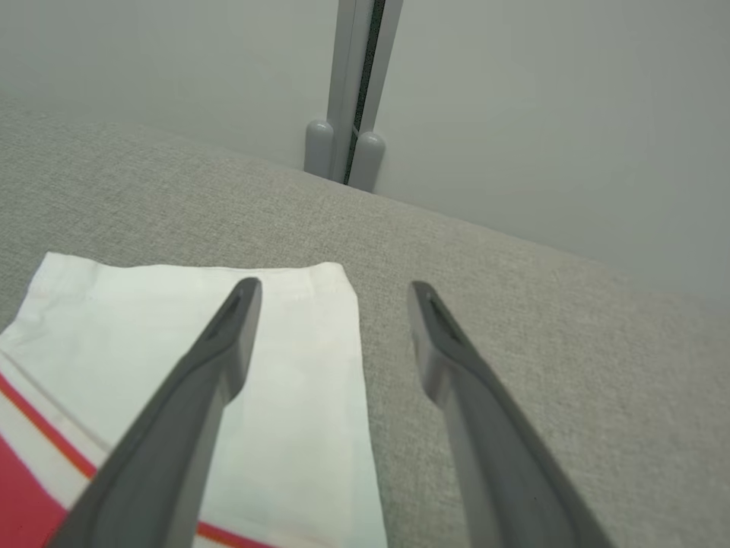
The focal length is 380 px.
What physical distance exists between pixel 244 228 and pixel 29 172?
0.405 feet

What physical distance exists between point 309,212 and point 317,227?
0.014 meters

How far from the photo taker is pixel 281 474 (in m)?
0.122

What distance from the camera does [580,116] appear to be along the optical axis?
0.414 m

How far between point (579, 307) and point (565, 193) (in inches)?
13.11

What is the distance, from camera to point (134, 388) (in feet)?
0.416

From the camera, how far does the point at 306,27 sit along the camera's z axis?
1.325ft

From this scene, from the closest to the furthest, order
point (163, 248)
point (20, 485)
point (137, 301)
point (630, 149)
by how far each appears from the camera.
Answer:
point (20, 485), point (137, 301), point (163, 248), point (630, 149)

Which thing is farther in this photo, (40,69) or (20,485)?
(40,69)

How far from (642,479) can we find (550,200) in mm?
415

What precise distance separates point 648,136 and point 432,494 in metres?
0.459

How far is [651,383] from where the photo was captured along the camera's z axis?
184 millimetres

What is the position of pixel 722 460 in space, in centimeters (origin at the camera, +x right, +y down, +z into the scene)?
(15.8, 8.2, 16.6)

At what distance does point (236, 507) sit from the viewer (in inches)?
4.47

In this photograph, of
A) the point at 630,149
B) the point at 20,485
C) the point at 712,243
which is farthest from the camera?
the point at 712,243

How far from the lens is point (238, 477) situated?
4.66 inches

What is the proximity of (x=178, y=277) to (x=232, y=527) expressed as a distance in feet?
0.326

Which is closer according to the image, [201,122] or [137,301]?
[137,301]

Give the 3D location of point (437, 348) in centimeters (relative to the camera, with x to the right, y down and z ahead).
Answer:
(1.6, 1.6, 8.3)

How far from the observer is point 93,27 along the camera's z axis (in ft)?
1.504

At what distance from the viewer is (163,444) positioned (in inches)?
2.35

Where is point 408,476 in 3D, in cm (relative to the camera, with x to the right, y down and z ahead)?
(1.5, 7.1, 13.1)

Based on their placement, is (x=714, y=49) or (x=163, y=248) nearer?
(x=163, y=248)
